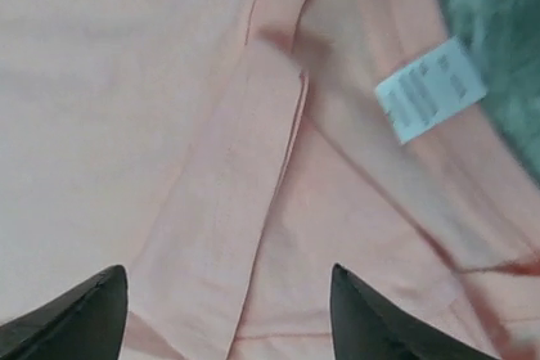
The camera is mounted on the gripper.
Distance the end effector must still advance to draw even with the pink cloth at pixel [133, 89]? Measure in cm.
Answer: 12.4 cm in the pointing direction.
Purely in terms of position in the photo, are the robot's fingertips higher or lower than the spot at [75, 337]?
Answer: In the photo, the robot's fingertips appear higher than the spot at [75, 337].
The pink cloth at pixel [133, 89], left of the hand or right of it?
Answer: Left for the pink cloth at pixel [133, 89].
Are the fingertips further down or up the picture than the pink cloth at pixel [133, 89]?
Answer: In the picture, the fingertips appear further down.
